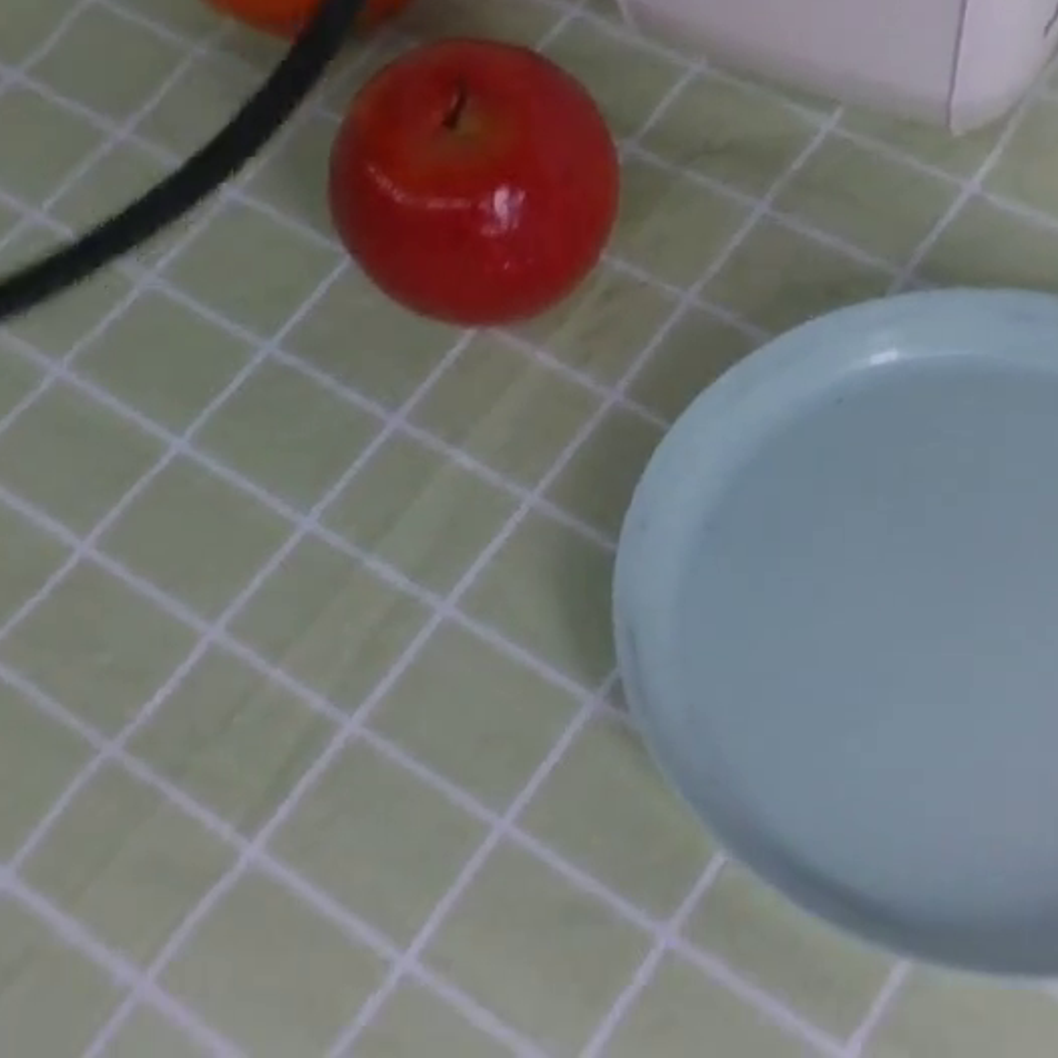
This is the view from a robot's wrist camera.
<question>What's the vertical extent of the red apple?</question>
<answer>~0.074 meters</answer>
